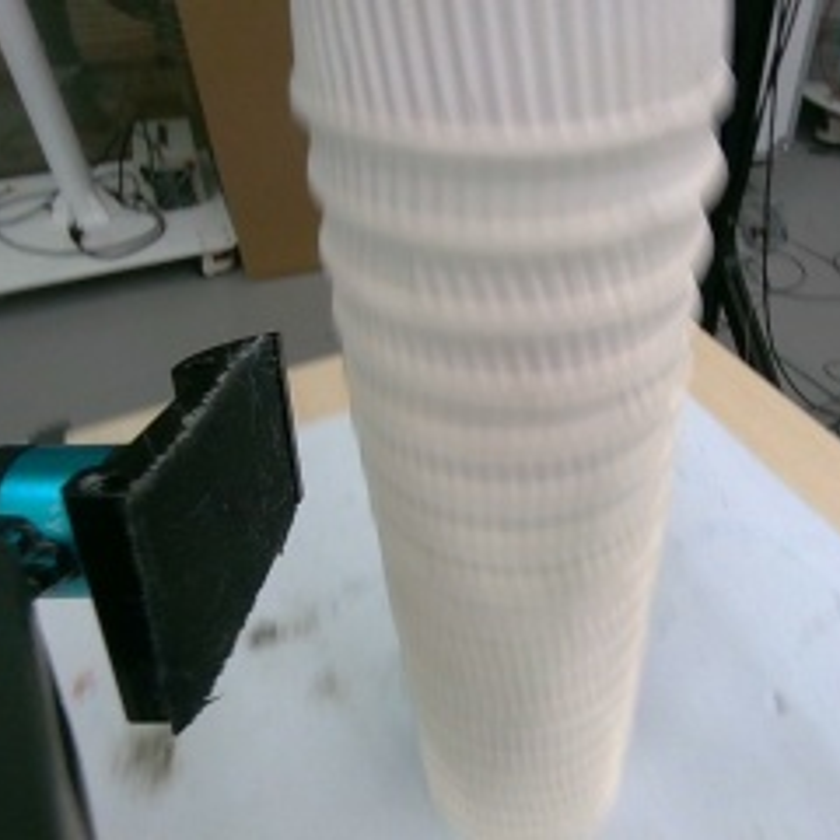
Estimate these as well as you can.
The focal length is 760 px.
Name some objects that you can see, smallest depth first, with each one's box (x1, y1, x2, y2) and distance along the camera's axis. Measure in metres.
1. white ribbed vase: [294, 0, 728, 840], 0.116 m
2. cardboard box: [178, 0, 318, 276], 1.570 m

